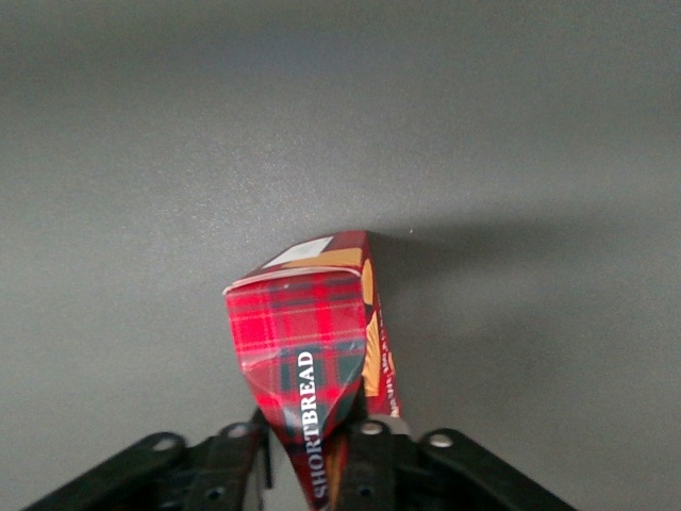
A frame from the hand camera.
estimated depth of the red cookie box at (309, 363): 4.6 inches.
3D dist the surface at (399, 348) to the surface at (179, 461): 5.4 inches.
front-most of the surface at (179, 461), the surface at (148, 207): The surface at (179, 461).
